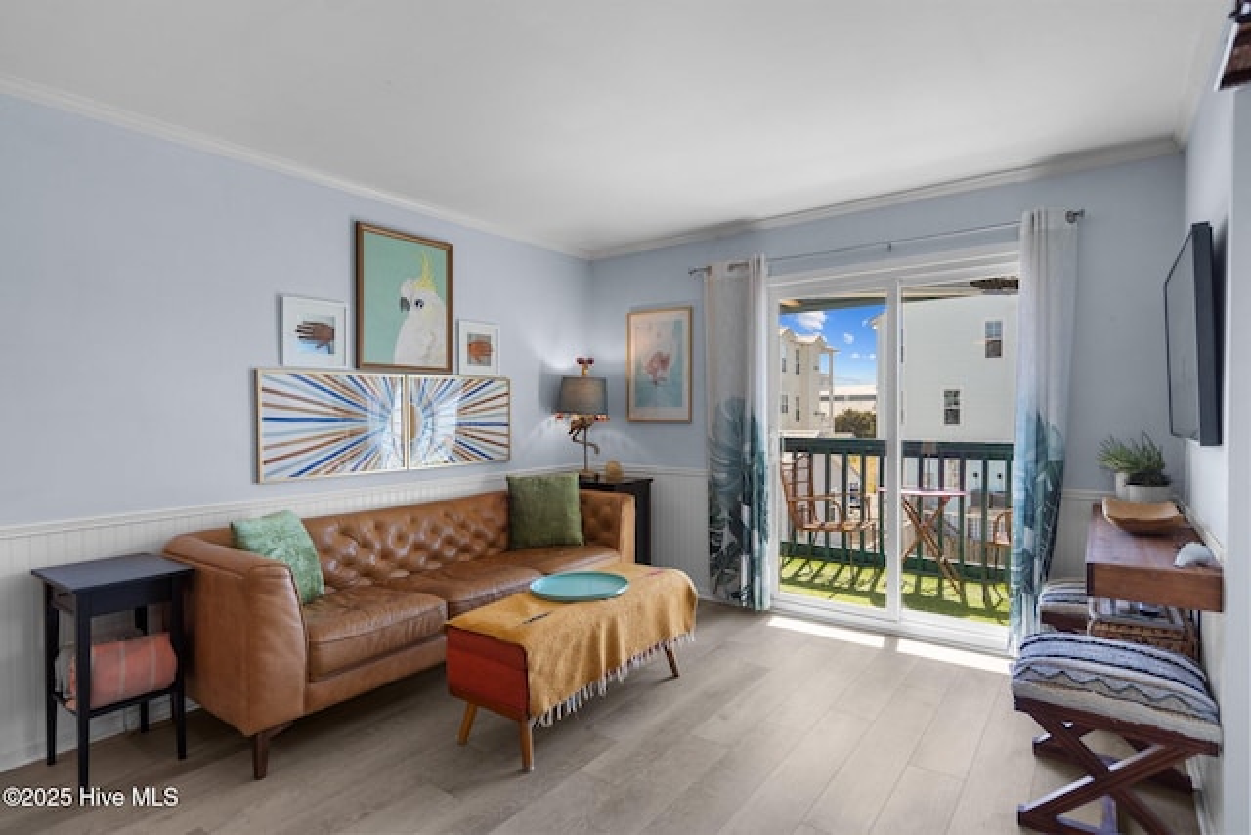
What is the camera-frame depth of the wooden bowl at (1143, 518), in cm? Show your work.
Opposite edges: (1101, 514), (1185, 519)
Actual size across the line of sight ≈ 31.2 cm
Size in pixels = √((1185 - 1101)² + (519 - 514)²) = 84 px
Focal length ≈ 660 px
Depth = focal length × actual size / size in pixels = 660 × 31.2 / 84 = 245.1 cm
